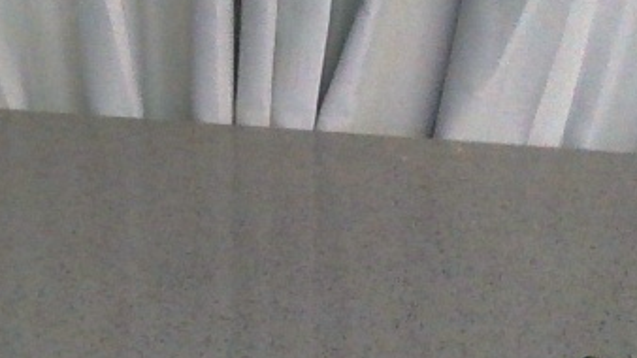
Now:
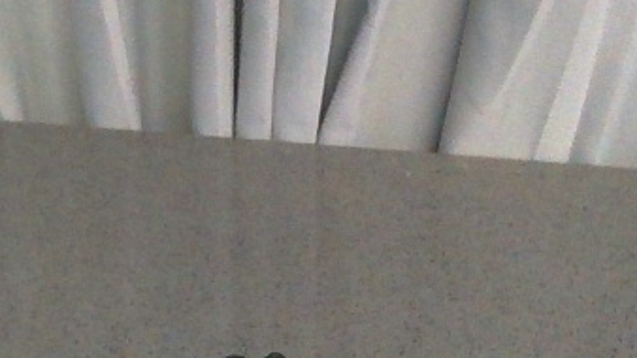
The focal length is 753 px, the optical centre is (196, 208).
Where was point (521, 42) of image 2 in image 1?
[513, 29]
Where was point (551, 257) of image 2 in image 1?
[542, 236]
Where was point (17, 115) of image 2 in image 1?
[22, 104]
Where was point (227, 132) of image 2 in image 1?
[227, 119]
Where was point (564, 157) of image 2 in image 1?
[556, 141]
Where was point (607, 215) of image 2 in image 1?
[598, 197]
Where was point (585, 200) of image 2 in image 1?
[576, 183]
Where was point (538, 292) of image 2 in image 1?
[529, 270]
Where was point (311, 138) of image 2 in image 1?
[310, 125]
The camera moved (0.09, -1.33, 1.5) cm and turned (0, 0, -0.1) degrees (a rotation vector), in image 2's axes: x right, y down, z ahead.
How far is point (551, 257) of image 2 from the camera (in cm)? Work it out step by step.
Same point in image 1: (542, 236)
Lens distortion: small
With the camera's turn undone = (542, 236) rotated by (0, 0, 0.1) degrees = (542, 237)
Disparity in y = 237 - 257 = -20 px
Pixels from centre = 237 - 208 = 29 px
Depth = (focal length * move down - pixels from centre * move ahead) / disparity = (753 * (-1.33) - 29 * 1.5) / (-20) = (-1001.49 - 43.5) / (-20) = -1044.99 / (-20) = 52.2 cm
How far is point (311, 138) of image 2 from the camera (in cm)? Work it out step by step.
Same point in image 1: (310, 125)
Lens distortion: small
With the camera's turn undone = (310, 125) rotated by (0, 0, 0.1) degrees = (310, 125)
Disparity in y = 125 - 138 = -13 px
Pixels from centre = 125 - 208 = -83 px
Depth = (focal length * move down - pixels from centre * move ahead) / disparity = (753 * (-1.33) - (-83) * 1.5) / (-13) = (-1001.49 - (-124.5)) / (-13) = -876.99 / (-13) = 67.5 cm
